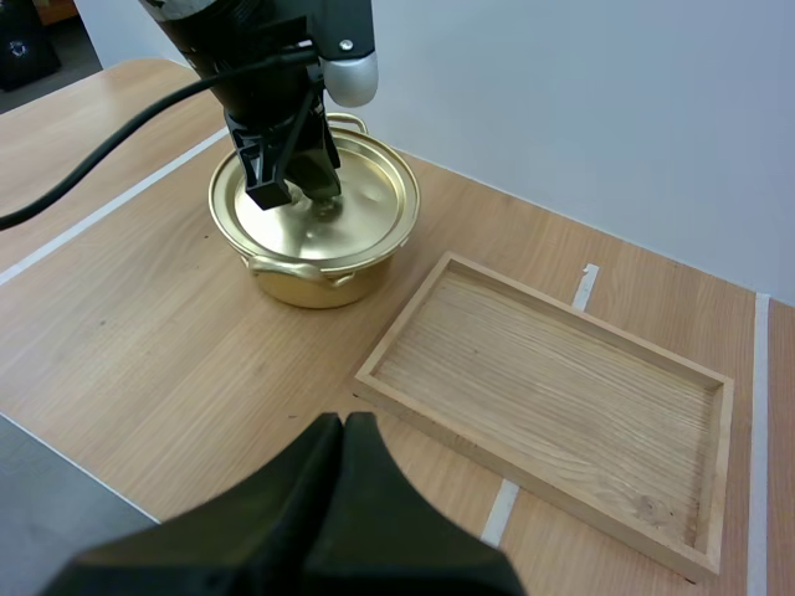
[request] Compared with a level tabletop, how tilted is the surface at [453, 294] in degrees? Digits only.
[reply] 0
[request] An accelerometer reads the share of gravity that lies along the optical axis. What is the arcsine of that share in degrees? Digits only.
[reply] 50
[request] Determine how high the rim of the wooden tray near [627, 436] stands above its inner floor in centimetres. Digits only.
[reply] 1.6
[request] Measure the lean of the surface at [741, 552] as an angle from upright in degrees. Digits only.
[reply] 90
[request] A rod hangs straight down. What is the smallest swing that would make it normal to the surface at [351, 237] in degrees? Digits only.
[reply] 4
